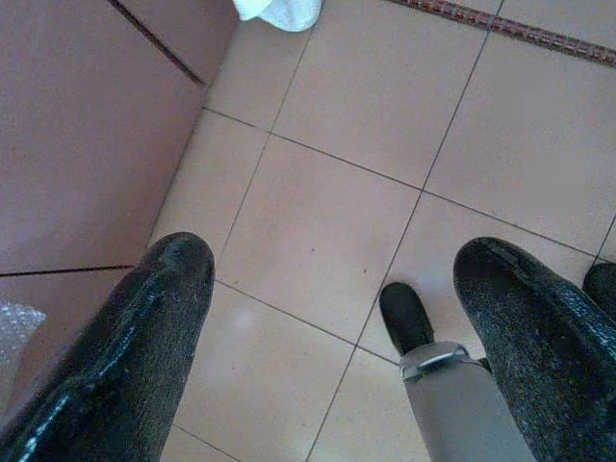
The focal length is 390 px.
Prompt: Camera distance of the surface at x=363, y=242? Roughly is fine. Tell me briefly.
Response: Approximately 69 centimeters.

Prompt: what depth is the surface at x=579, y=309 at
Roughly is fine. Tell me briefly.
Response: Approximately 7 centimeters.

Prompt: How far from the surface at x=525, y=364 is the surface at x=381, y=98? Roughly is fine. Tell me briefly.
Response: ~67 centimeters

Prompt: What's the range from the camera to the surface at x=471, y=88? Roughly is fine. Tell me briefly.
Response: Depth: 66 centimeters.

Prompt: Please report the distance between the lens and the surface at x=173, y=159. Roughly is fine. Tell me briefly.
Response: The camera is 74 centimeters from the surface at x=173, y=159.

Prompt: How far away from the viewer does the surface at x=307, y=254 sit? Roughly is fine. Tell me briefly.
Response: I'd estimate 71 centimeters.

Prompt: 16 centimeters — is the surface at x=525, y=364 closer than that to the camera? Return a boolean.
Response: true

